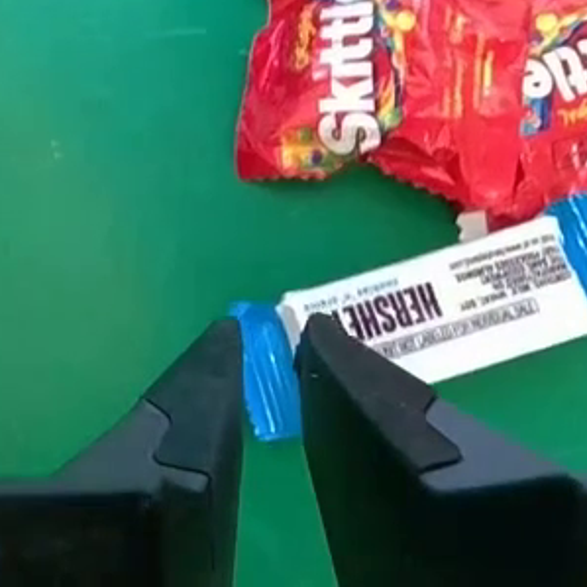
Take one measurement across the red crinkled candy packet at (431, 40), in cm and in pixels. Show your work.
True size ≈ 6.7 cm
Opposite edges: (270, 21), (525, 51)
Apparent size = √((525 - 270)² + (51 - 21)²) = 257 px
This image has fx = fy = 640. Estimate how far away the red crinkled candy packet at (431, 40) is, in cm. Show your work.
Depth = focal length · true size / apparent size = 640 · 6.7 / 257 = 16.7 cm
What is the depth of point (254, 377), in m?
0.15
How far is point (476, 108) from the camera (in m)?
0.16
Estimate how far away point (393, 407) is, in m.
0.07
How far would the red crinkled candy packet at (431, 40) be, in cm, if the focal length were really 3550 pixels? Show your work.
Depth = focal length · true size / apparent size = 3550 · 6.7 / 257 = 92.5 cm
